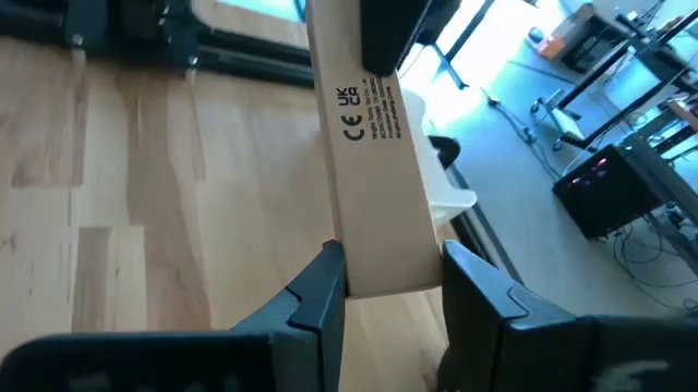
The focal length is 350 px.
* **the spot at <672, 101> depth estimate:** 249.1 centimeters
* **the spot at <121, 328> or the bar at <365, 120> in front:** The bar at <365, 120>
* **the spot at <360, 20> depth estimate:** 13.0 centimeters
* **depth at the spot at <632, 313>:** 224.1 centimeters
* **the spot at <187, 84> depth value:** 42.0 centimeters
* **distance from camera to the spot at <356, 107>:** 12.0 centimeters
